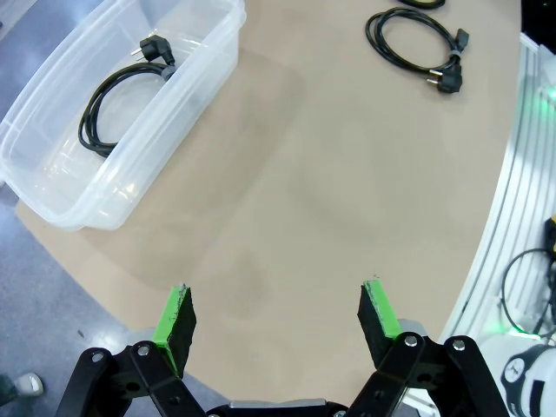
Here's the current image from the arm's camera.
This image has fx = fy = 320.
Question: Depth reading at the spot at pixel <412, 116>?
Answer: Approx. 39.0 cm.

Question: Does the camera see the spot at pixel <384, 155> at a greater distance than the spot at pixel <55, 41>? (Y/N)
Answer: N.

Question: Can you estimate how far the spot at pixel <225, 117> is from the spot at pixel <384, 155>?
Answer: Approx. 20.8 cm.

Question: Give me the range from the camera to the spot at pixel <225, 117>.
Answer: Approx. 39.1 cm.

Question: For this image, determine the depth of the spot at pixel <511, 382>.
Answer: Approx. 31.7 cm.

Question: If I'm looking through this camera, how far away is the spot at pixel <400, 147>?
Answer: Approx. 37.8 cm.

Question: 17 cm: is the spot at pixel <220, 60> farther than that from the camera? (Y/N)
Answer: Y.

